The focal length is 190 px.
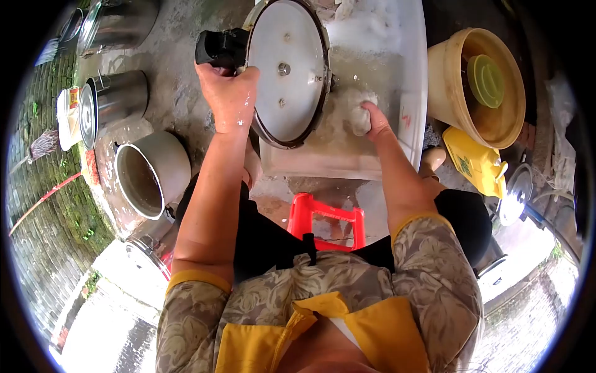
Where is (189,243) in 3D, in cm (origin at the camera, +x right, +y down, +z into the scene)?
(-15.4, 6.7, 23.1)

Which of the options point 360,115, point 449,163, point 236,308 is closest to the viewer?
point 236,308

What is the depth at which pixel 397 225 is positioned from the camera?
0.943 ft

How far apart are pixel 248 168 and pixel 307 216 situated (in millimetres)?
257

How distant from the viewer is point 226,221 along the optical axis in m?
0.256

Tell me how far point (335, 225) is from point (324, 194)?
7.37 inches

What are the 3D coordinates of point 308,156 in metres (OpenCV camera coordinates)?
(0.029, -0.118, 0.578)

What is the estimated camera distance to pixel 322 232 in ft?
2.829

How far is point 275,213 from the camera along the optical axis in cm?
84.6

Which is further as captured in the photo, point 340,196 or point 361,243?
point 340,196

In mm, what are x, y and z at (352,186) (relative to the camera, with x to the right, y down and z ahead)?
(199, -31, 703)

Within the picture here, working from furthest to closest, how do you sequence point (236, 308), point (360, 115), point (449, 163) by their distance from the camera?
point (449, 163)
point (360, 115)
point (236, 308)

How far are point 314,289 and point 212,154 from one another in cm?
21.8

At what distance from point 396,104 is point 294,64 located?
37.3cm

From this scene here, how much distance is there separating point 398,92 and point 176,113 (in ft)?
2.804

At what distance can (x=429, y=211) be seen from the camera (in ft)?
0.877

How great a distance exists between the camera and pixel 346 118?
1.547ft

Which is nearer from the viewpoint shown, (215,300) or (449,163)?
(215,300)

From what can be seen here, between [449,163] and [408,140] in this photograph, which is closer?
[408,140]

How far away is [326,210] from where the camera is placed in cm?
69.5

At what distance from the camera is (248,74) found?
19.8cm

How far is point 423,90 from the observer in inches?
14.20

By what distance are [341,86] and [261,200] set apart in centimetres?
55.3
